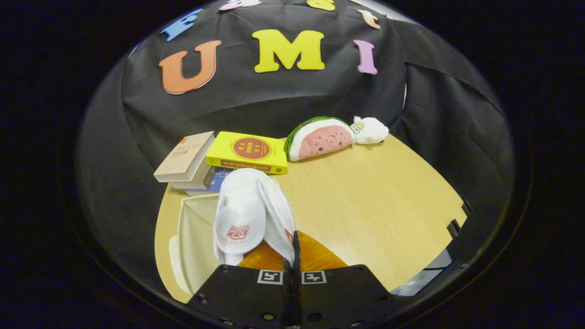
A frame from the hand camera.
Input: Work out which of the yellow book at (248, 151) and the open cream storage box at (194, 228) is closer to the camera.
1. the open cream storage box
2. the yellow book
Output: 1
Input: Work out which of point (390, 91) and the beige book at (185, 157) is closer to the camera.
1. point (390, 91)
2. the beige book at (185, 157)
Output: 2
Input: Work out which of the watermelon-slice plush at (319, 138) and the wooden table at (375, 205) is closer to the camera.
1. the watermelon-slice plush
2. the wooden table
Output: 2
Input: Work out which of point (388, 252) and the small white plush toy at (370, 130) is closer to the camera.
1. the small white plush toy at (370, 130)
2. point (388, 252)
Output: 2
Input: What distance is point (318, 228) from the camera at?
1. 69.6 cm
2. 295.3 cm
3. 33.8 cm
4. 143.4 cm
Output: 3
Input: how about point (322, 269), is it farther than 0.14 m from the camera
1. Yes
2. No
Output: 2
